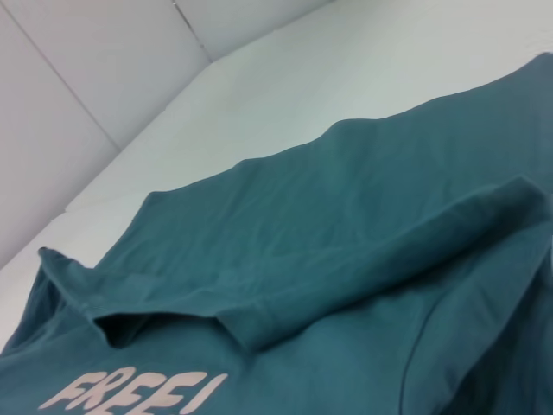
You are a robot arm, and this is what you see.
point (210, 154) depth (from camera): 78 cm
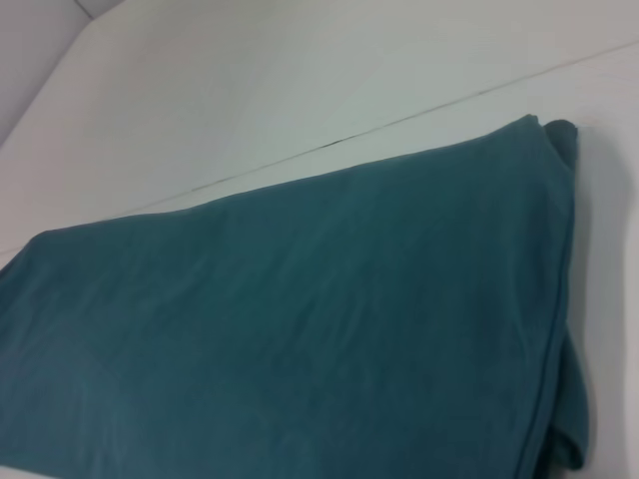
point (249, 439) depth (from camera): 32 cm
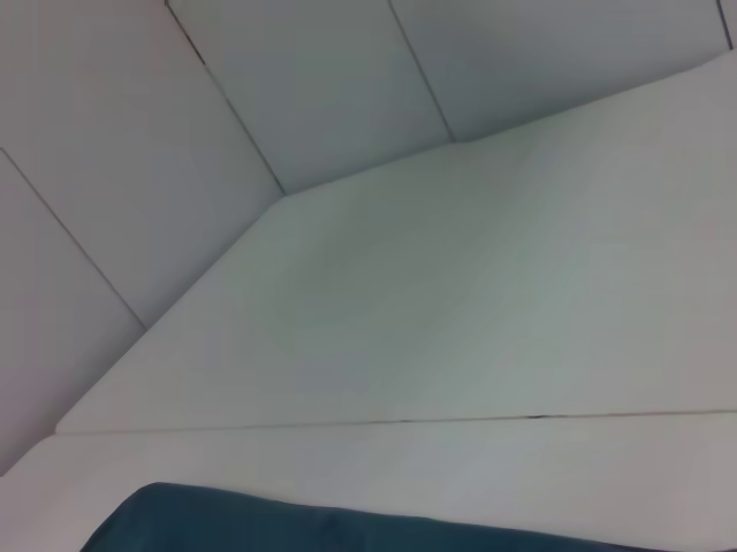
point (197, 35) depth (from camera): 117 cm
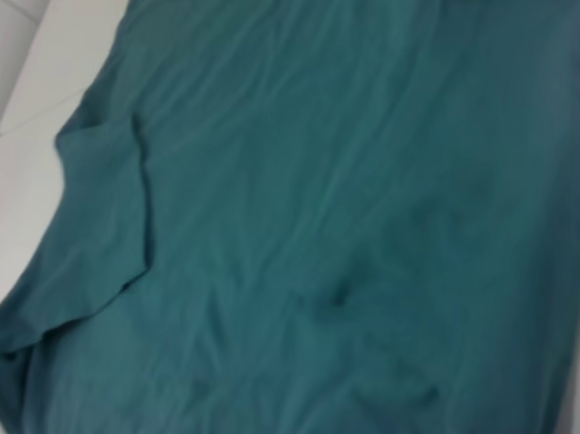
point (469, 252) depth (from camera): 24 cm
